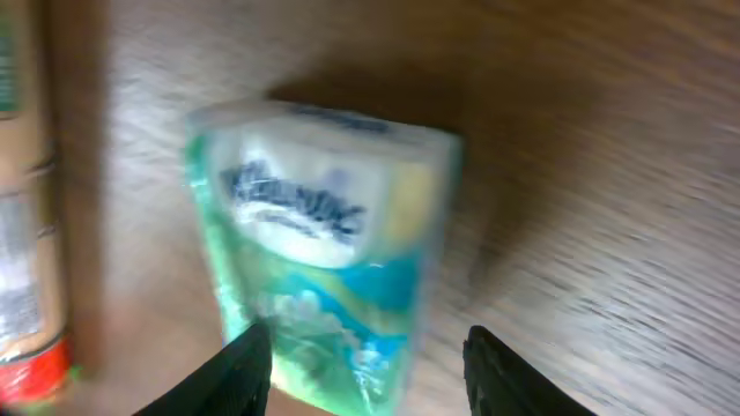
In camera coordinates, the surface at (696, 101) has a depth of 68 millimeters.
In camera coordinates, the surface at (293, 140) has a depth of 72 millimeters.
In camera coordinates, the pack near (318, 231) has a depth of 75 millimeters.
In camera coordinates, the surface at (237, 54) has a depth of 93 millimeters.
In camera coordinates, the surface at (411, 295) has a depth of 81 millimeters.
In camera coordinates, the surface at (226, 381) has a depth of 66 millimeters.
